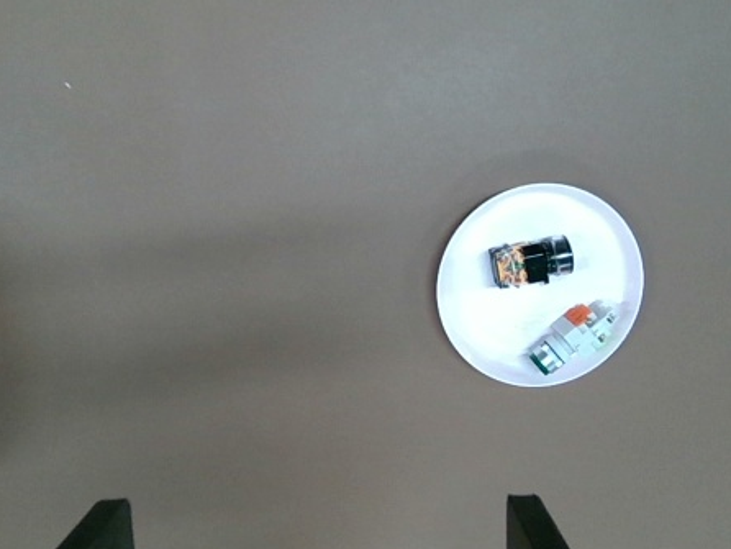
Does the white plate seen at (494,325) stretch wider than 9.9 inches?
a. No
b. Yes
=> a. No
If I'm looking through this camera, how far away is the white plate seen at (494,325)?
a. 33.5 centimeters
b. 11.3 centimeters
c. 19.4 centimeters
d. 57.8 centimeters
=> d. 57.8 centimeters
